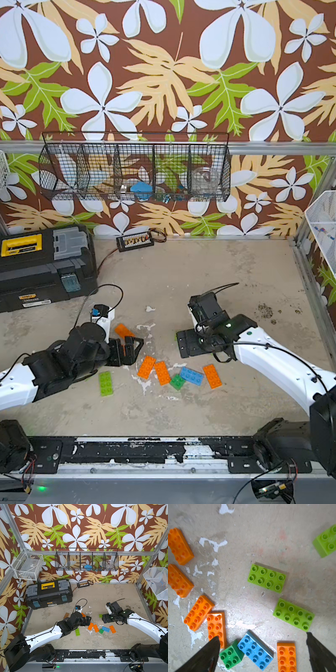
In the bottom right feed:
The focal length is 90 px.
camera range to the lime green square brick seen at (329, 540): 14.1 cm
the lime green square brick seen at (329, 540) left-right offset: 9.9 cm to the right
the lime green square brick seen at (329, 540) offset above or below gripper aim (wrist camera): 8.4 cm up
